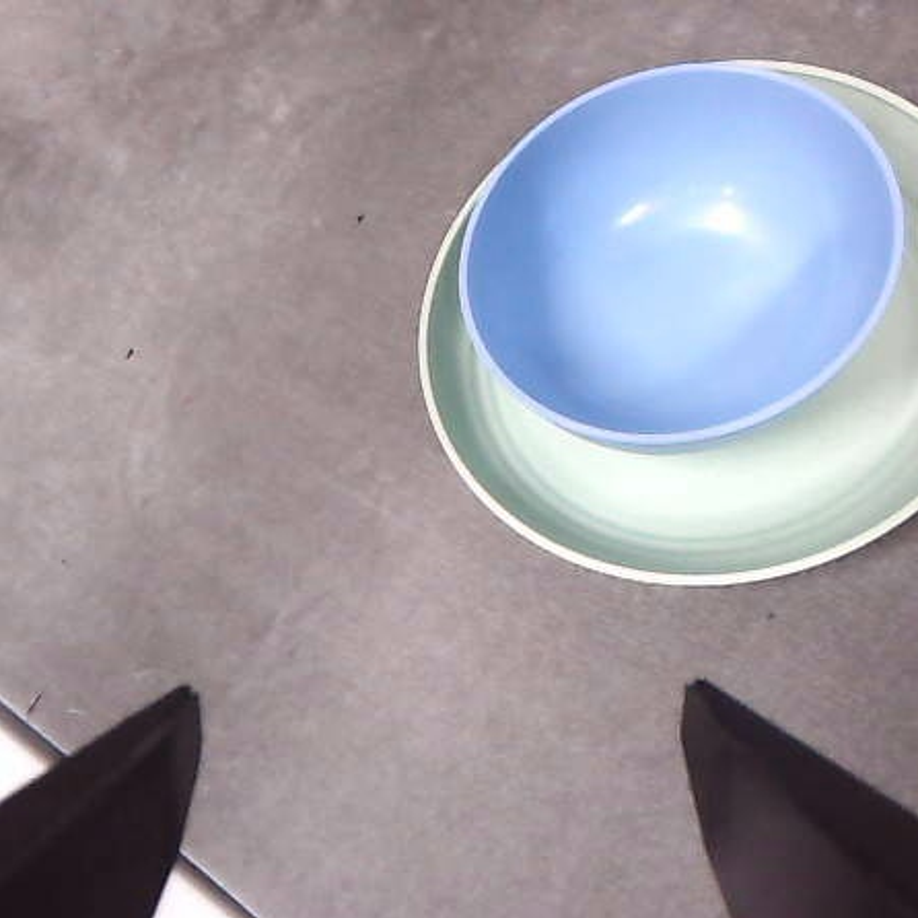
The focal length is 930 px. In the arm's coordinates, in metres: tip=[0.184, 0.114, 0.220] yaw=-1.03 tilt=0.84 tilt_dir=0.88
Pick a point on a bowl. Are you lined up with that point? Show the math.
Bowl: pixel (682, 248)
Spot straight below the gripper: (656, 822)
Gap right in the image ~ 0.029 m
Gap up in the image ~ 0.210 m
Image right, in the arm's axes = (cos(yaw), sin(yaw)) = (cos(-1.03), sin(-1.03)) = (0.515, -0.857)
Image up, in the arm's axes = (-sin(yaw), cos(yaw)) = (0.857, 0.515)
Move = gap right * image right + gap up * image up = 0.029 * (0.515, -0.857) + 0.210 * (0.857, 0.515) = (0.195, 0.083) m
New position = tip + move = (0.184, 0.114) + (0.195, 0.083) = (0.379, 0.197) m
Distance to move = sqrt(0.195**2 + 0.083**2) = 0.212 m
Lined up (within 0.02 m)? 0.212 >= 0.02, so no
